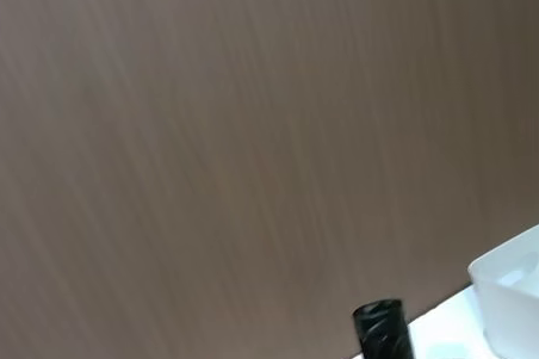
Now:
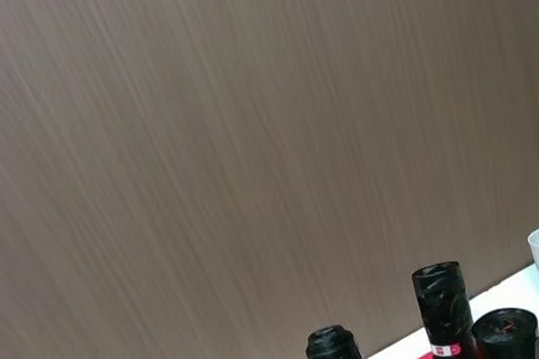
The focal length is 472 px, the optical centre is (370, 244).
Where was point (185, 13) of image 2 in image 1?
[98, 14]
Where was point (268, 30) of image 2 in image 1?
[197, 39]
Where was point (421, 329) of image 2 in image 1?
[358, 357]
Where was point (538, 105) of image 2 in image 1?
[477, 129]
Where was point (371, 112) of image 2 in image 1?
[309, 132]
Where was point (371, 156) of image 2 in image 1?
[308, 179]
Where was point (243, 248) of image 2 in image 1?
[165, 279]
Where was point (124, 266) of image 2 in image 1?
[19, 303]
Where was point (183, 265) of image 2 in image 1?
[93, 299]
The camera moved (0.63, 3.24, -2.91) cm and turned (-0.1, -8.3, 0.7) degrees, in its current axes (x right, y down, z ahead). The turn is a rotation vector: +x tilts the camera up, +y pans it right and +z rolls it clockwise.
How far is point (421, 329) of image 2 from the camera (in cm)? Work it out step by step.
Match in image 1: (358, 357)
Lens distortion: small
With the camera's turn undone = (358, 357) rotated by (0.1, 8.3, -0.7) degrees = (428, 357)
Parallax in y = 357 - 329 = 28 px
Pixels from centre = 357 - 244 = 113 px
Depth = (focal length × move down - pixels from centre × move ahead) / parallax = (472 × 3.24 - 113 × (-2.91)) / 28 = (1529.28 - (-328.83)) / 28 = 1858.11 / 28 = 66.4 cm
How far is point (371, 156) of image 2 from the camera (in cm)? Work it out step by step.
Match in image 1: (308, 179)
Lens distortion: small
With the camera's turn undone = (308, 179) rotated by (0.1, 8.3, -0.7) degrees = (376, 179)
Parallax in y = 179 - 156 = 23 px
Pixels from centre = 179 - 244 = -65 px
Depth = (focal length × move down - pixels from centre × move ahead) / parallax = (472 × 3.24 - (-65) × (-2.91)) / 23 = (1529.28 - 189.15) / 23 = 1340.13 / 23 = 58.3 cm
